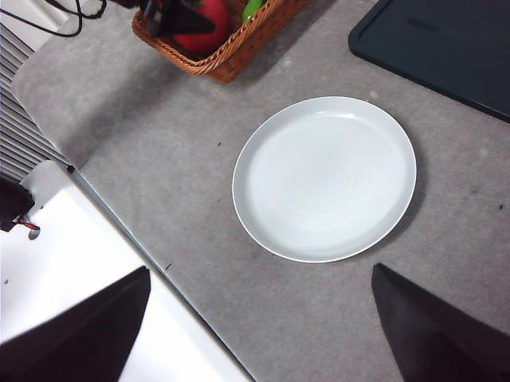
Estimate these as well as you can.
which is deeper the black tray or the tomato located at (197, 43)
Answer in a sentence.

Of the two, the black tray and the tomato located at (197, 43), the farther is the tomato.

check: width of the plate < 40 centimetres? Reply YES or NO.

YES

